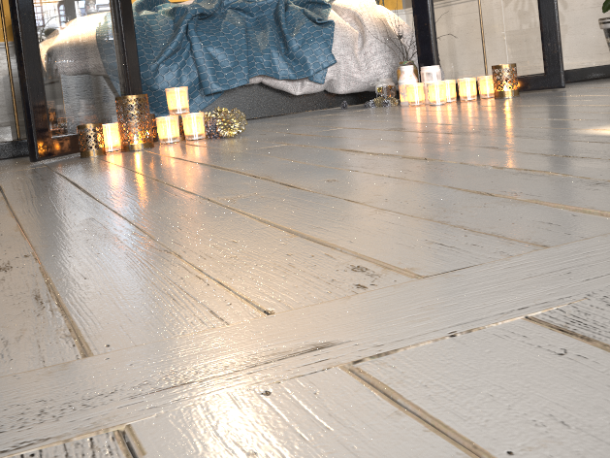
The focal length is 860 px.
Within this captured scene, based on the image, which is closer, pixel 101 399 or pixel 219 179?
pixel 101 399

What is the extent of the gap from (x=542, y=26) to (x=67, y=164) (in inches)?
80.8

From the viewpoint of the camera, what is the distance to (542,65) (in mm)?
3601

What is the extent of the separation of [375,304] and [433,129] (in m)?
1.73

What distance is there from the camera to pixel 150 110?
3.84 metres

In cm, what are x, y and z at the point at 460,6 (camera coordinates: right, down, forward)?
(69, -98, 369)

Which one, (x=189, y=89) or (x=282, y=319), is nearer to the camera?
(x=282, y=319)

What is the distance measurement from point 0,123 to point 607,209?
8.66 ft

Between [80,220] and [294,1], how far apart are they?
3.10 metres

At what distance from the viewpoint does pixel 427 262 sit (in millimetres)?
905

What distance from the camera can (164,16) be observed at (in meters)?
3.92

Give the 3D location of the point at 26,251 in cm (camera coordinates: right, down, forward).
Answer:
(-39, 3, 125)

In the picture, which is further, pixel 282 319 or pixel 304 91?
pixel 304 91

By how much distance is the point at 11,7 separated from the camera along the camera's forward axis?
274cm

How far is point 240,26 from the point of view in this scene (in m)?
3.97

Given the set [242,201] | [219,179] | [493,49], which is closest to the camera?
[242,201]

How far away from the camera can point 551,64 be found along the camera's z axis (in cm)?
357

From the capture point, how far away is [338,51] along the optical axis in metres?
4.02

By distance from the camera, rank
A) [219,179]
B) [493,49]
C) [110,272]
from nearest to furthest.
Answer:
[110,272] < [219,179] < [493,49]

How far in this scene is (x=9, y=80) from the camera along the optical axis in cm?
319

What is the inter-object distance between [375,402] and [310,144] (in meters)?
1.89

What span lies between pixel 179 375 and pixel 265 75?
3391 millimetres

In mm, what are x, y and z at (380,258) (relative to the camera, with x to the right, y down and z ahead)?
(83, 32, 951)
